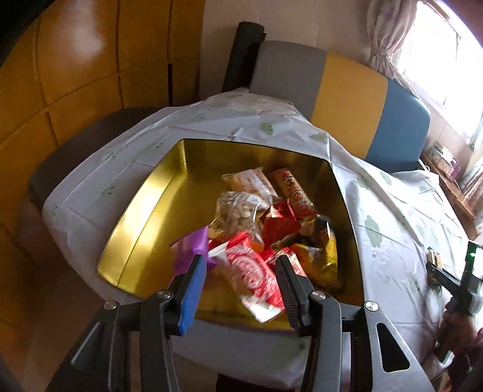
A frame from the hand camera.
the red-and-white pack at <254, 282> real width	3.9 centimeters
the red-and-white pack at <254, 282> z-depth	16.5 centimeters
